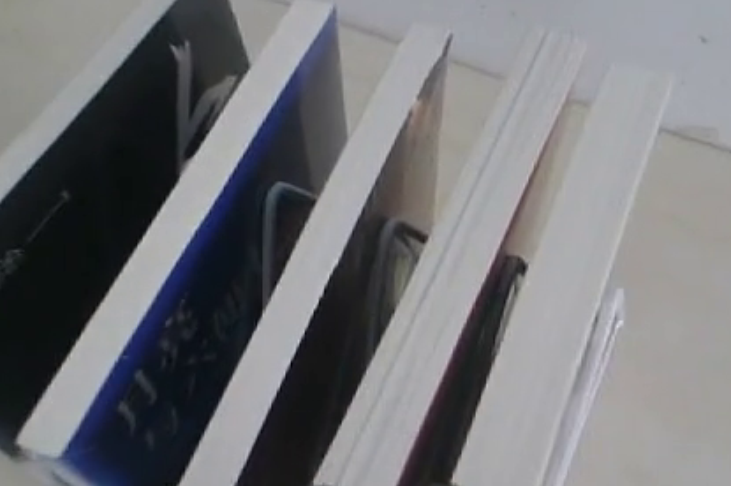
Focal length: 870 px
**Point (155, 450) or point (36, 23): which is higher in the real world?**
Point (155, 450).

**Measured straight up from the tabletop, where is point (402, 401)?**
About 0.214 m.

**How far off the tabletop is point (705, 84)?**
About 0.039 m.

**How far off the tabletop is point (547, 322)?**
About 0.213 m.

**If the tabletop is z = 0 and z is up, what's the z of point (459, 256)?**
About 0.213 m.

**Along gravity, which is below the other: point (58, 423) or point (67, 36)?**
Point (67, 36).

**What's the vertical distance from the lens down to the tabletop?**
About 0.383 m.

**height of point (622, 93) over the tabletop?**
About 0.210 m.

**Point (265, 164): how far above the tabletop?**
About 0.194 m.

